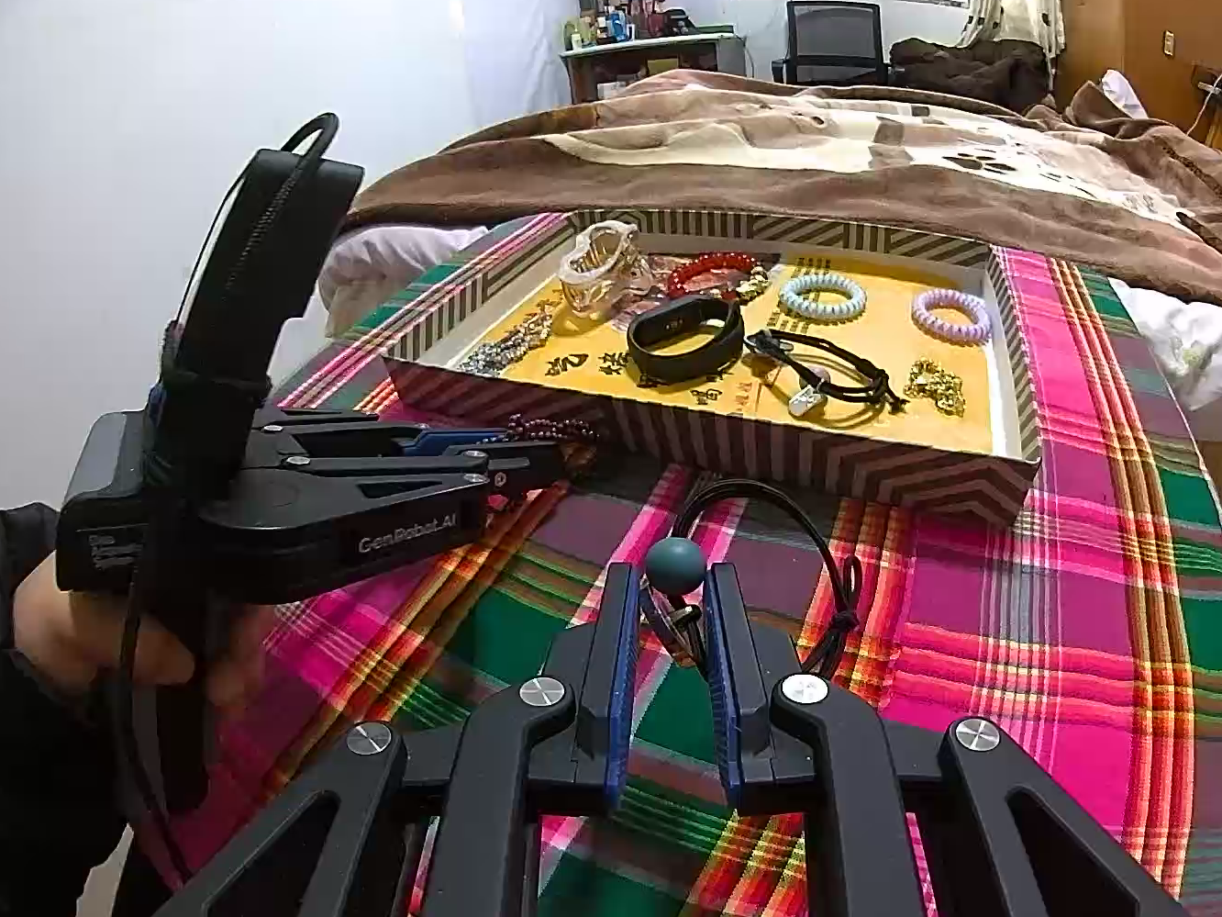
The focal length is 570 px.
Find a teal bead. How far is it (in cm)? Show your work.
Location: (672, 564)
Opposite edges: (644, 566), (705, 566)
Size in the image = 705 - 644 = 61 px
Real size: about 1.3 cm
Depth = focal length * real size / size in the image = 570 * 1.3 / 61 = 12.1 cm
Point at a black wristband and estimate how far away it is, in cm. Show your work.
Location: (677, 315)
Opposite edges: (628, 354), (743, 323)
Size in the image = sqrt((743 - 628)^2 + (354 - 323)^2) = 119 px
Real size: about 6.3 cm
Depth = focal length * real size / size in the image = 570 * 6.3 / 119 = 30.2 cm
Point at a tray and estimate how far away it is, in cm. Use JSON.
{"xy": [983, 476], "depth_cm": 18.5}
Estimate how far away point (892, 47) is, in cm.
175.2
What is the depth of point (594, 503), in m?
0.234
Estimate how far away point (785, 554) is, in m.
0.203
